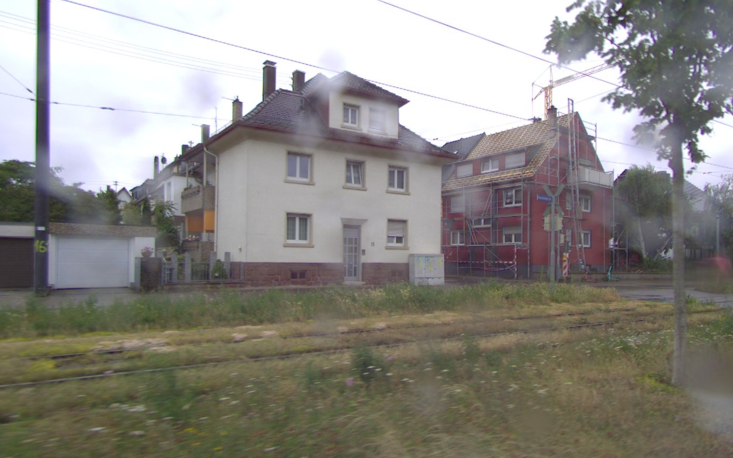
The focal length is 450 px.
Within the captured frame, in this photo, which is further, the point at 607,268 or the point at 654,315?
the point at 607,268

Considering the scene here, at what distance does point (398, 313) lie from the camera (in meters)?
11.1

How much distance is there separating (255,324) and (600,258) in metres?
35.0

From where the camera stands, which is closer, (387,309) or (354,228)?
(387,309)

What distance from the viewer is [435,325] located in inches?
363

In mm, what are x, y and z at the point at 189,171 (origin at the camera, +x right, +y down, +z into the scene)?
(-11369, -3520, 28866)

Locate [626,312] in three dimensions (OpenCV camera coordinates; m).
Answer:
(7.38, 2.28, 12.66)

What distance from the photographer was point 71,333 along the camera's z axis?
8.00 meters

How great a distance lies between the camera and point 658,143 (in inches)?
195

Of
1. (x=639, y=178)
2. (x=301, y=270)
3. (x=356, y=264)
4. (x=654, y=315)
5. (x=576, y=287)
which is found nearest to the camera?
(x=654, y=315)

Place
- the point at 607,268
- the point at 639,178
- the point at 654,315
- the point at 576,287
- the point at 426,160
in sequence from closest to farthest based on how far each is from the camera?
the point at 654,315 → the point at 576,287 → the point at 426,160 → the point at 607,268 → the point at 639,178

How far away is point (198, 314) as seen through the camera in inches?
394

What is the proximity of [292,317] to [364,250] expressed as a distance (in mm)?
12242

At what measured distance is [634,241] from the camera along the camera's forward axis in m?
37.7

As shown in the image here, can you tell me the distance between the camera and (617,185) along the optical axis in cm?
3862

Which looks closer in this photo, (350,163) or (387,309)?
(387,309)

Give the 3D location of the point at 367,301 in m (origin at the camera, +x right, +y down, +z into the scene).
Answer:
(0.04, 1.90, 12.14)

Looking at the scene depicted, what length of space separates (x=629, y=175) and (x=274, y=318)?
36.5m

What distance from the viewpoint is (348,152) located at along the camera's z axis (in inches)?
877

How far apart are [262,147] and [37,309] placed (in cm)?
1247

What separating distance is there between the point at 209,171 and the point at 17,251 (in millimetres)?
11380

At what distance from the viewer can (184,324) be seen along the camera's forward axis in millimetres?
9320

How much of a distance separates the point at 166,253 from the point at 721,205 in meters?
48.6
